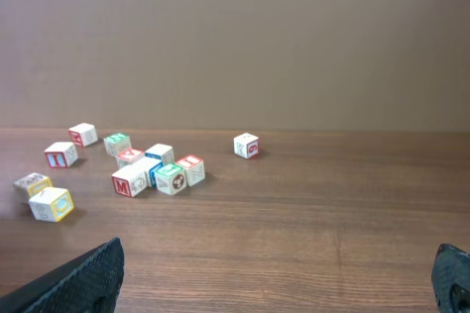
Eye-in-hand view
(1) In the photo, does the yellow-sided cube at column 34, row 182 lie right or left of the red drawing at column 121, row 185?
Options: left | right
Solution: left
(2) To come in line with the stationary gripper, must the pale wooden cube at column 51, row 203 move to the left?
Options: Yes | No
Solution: No
